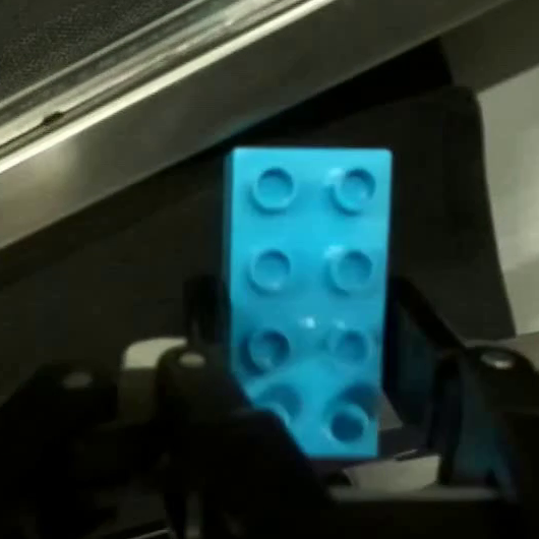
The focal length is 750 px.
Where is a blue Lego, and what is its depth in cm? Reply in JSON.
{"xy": [308, 194], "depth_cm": 15.4}
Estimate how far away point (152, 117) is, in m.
0.17
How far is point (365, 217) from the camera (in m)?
0.15
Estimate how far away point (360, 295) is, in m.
0.15
